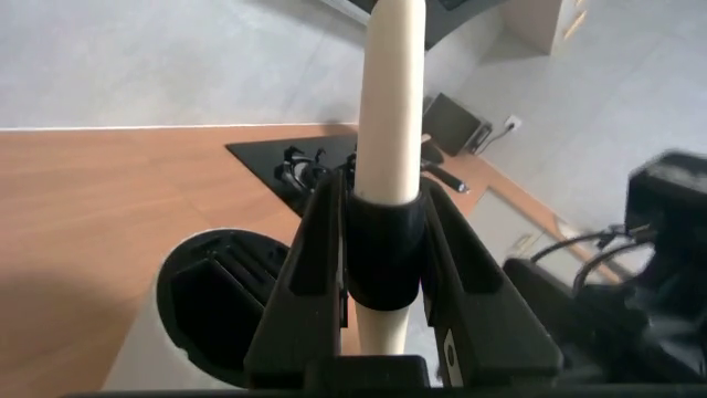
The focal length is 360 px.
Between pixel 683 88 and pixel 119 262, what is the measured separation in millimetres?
2016

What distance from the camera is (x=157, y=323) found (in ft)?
0.695

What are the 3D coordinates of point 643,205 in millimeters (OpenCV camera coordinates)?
(185, 1, 226)

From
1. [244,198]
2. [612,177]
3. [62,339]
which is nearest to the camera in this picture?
[62,339]

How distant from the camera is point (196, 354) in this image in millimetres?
211

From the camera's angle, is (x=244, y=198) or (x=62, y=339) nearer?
(x=62, y=339)

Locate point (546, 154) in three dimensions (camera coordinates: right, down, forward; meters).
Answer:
(0.959, -0.246, 1.778)

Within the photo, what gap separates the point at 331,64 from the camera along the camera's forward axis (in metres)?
1.029

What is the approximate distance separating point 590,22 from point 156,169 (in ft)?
6.655

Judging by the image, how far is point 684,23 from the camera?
56.61 inches

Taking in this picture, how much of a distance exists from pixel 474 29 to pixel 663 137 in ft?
3.383

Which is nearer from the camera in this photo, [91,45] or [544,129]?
[91,45]

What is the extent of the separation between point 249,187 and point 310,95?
451 millimetres

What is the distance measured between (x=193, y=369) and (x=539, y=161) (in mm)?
1910

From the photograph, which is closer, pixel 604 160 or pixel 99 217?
pixel 99 217

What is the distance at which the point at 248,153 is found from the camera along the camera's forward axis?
0.839 meters

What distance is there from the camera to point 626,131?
1727mm

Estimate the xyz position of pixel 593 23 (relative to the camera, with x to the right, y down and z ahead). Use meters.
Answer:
(1.165, -0.874, 1.719)

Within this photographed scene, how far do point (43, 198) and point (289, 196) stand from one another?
433mm

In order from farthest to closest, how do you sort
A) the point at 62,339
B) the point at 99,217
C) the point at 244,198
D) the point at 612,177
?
the point at 612,177 > the point at 244,198 > the point at 99,217 > the point at 62,339

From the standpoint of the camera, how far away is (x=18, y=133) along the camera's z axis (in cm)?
49.7

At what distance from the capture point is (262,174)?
0.801 meters

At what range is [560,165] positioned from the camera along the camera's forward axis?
1753 mm
